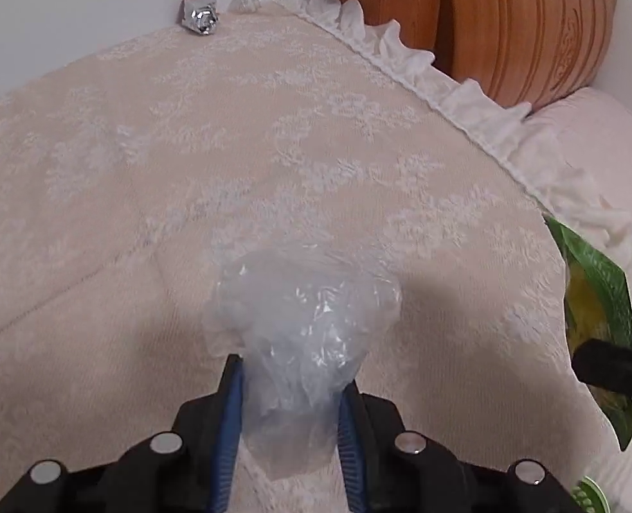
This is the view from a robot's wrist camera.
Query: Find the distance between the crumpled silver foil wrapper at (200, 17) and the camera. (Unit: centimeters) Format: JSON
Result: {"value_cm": 38.0}
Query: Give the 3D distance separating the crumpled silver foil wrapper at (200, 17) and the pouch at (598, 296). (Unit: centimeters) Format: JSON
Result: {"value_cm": 45.3}
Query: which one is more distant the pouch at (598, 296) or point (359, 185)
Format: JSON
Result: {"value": "point (359, 185)"}
